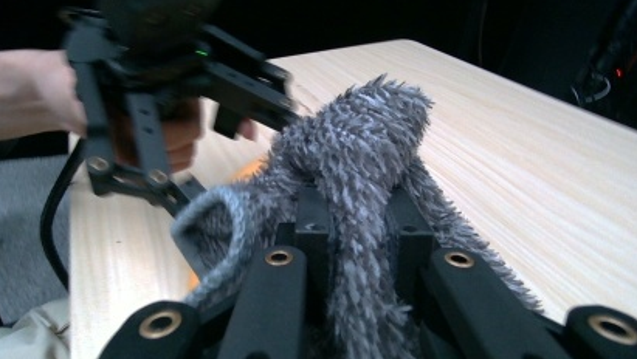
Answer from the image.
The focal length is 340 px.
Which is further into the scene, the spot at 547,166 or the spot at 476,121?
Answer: The spot at 476,121 is deeper.
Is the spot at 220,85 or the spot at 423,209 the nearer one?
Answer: The spot at 423,209 sits closer.
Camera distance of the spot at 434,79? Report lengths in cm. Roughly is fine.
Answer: Roughly 52 centimetres from the viewpoint.
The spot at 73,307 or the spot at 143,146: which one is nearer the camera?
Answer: Pretty sure it's the spot at 143,146.
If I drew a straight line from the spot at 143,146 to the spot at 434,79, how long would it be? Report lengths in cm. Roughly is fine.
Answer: approx 48 centimetres
